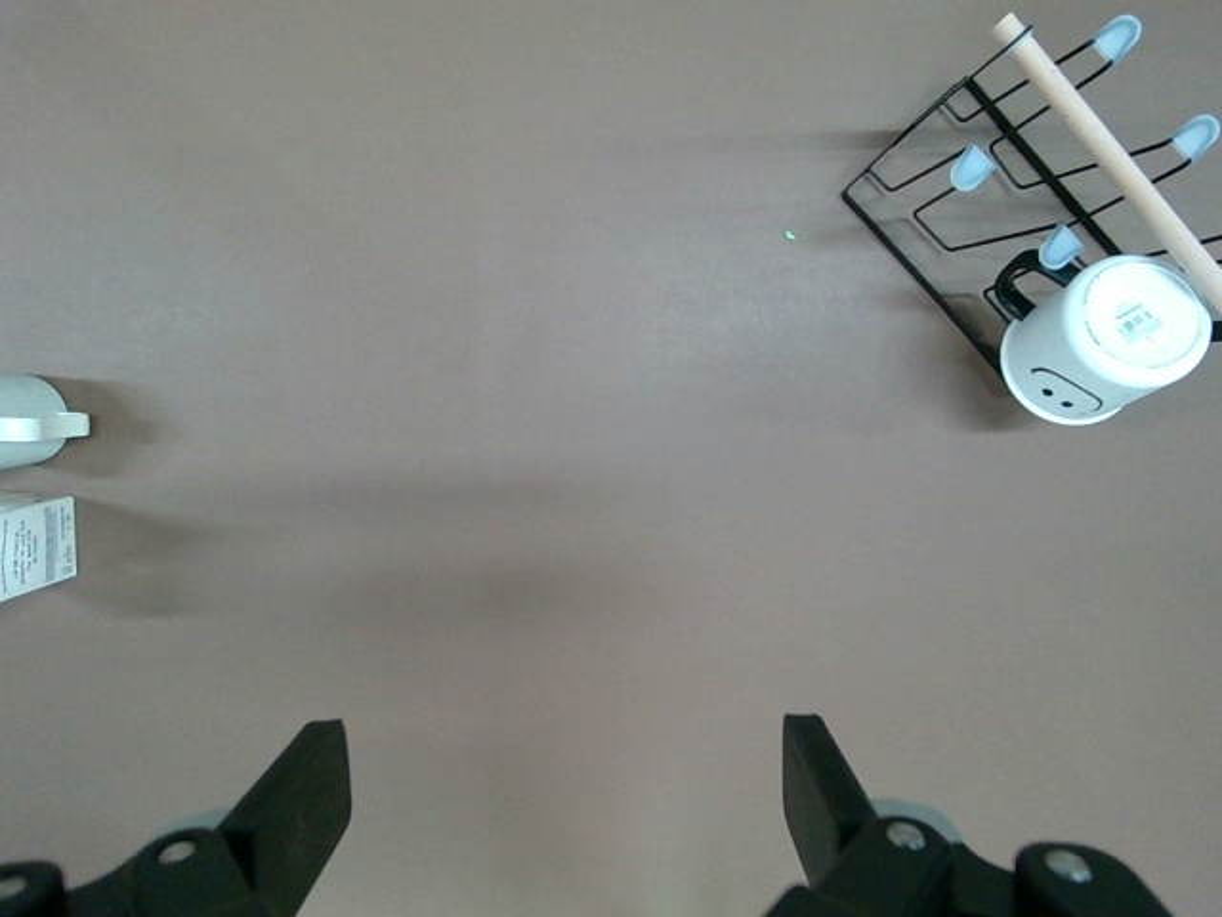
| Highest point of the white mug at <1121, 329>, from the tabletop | 6.1 inches |
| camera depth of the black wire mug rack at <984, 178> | 17.6 inches |
